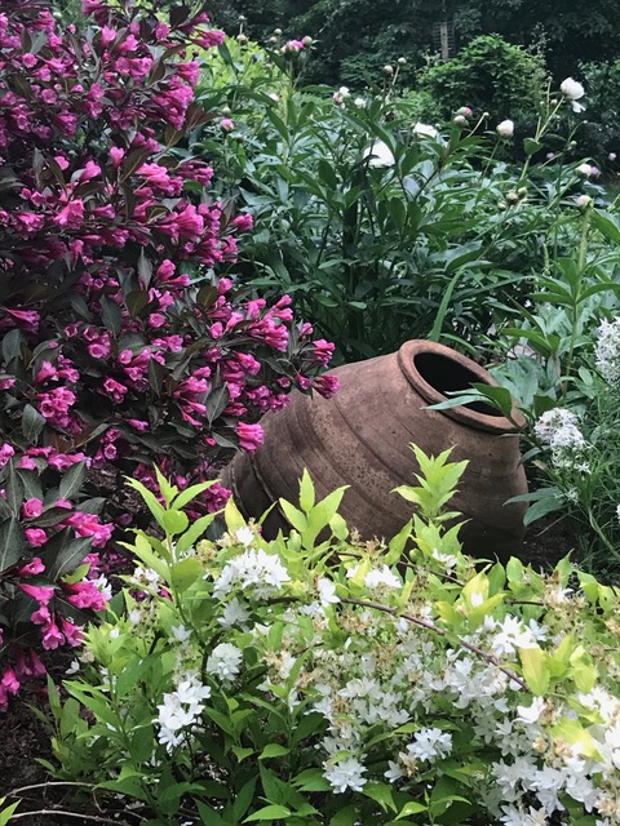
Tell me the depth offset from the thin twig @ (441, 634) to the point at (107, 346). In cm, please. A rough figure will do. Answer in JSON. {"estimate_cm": 55}
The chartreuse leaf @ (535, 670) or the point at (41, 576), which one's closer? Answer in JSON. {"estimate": "chartreuse leaf @ (535, 670)"}
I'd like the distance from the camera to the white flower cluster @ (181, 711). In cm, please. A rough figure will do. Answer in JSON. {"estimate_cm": 113}
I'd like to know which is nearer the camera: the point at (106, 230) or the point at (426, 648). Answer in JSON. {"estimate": "point at (426, 648)"}
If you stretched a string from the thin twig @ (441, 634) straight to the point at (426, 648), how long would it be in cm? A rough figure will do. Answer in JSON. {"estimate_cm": 4}
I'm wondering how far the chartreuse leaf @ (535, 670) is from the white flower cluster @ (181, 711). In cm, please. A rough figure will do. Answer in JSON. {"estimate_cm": 30}
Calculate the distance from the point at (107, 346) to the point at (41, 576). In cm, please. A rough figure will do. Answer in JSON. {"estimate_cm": 43}
